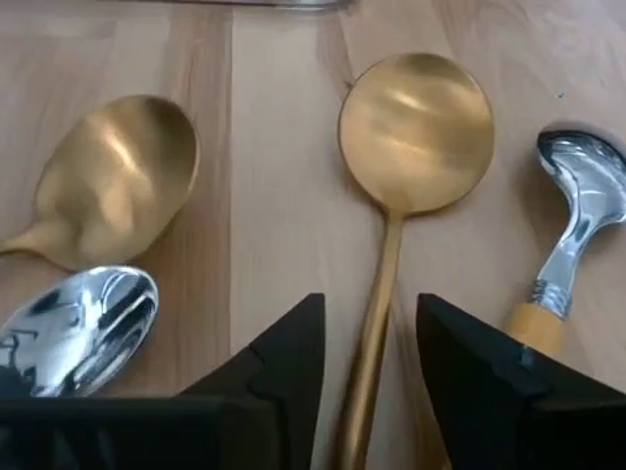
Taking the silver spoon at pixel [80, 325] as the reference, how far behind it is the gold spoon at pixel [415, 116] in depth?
1.3 in.

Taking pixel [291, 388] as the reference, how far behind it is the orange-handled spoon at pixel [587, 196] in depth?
2.2 in.

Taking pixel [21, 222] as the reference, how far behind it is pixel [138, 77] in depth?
1.2 in.

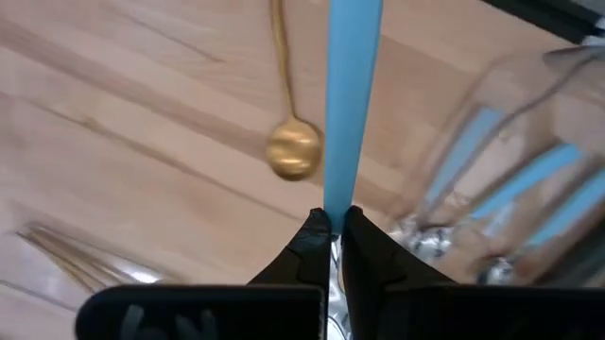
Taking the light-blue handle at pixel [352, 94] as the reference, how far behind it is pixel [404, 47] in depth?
5.8 in.

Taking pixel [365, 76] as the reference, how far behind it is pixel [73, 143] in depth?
9.2 in.

